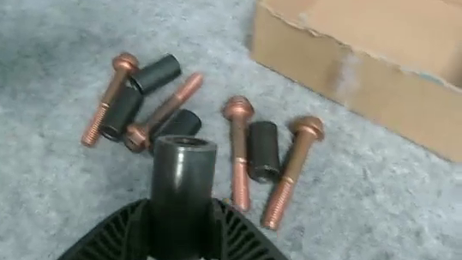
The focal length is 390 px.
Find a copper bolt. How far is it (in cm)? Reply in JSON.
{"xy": [309, 131], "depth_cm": 23.6}
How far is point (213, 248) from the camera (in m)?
0.110
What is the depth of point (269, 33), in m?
0.256
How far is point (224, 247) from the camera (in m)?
0.100
